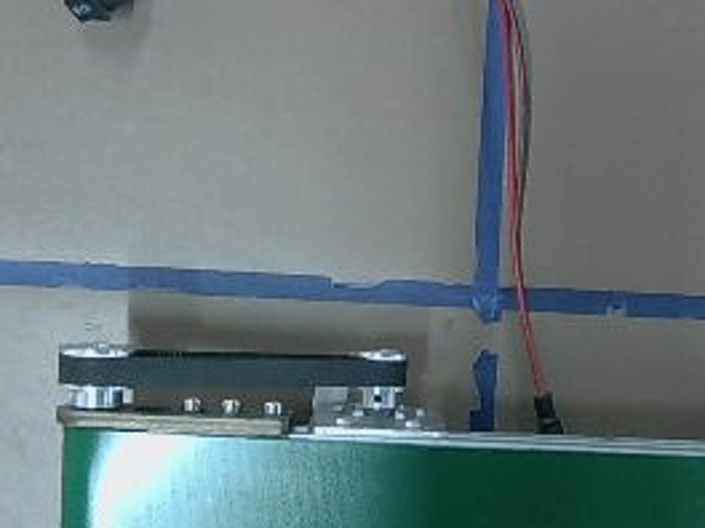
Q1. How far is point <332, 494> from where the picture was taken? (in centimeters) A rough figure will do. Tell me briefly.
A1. Its depth is about 43 cm.

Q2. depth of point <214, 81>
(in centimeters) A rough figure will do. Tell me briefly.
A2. The depth is 50 cm.

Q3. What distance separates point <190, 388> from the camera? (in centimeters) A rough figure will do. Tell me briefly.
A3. Point <190, 388> sits about 44 cm away.

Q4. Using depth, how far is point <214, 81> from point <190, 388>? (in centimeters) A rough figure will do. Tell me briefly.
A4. Roughly 13 cm in a straight line.

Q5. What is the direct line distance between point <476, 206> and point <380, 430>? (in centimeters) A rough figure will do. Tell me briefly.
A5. Best guess: 11 cm.

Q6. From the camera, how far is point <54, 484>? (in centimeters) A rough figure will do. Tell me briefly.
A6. It's about 50 cm away.

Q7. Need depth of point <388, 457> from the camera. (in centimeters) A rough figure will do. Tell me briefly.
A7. I'd estimate 43 cm.

